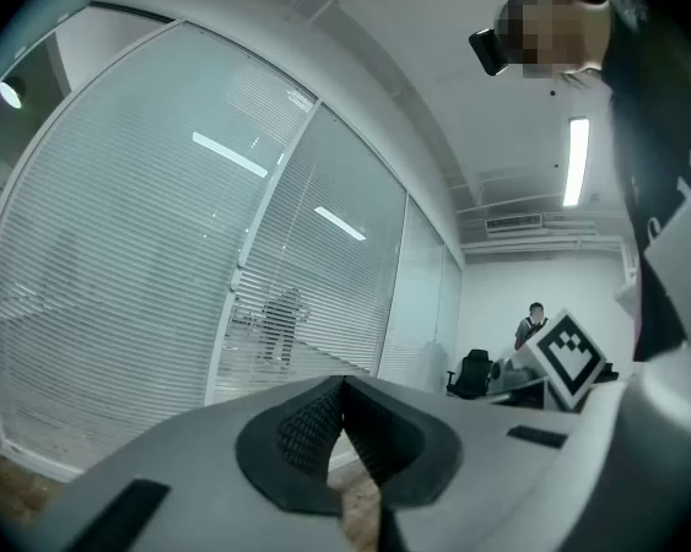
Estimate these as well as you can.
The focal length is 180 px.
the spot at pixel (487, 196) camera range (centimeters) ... 262.6
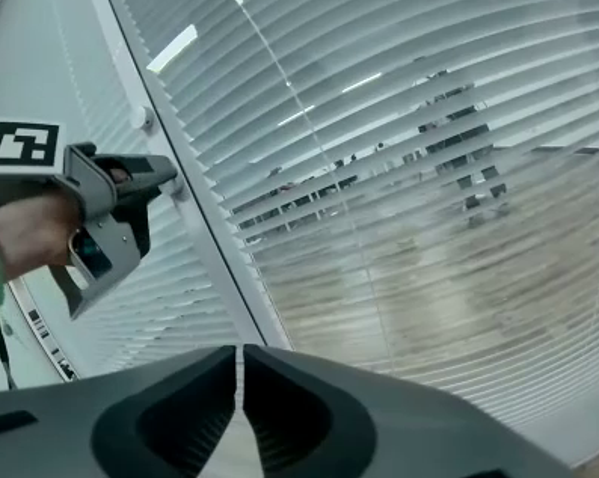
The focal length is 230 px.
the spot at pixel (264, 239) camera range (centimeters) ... 28.4
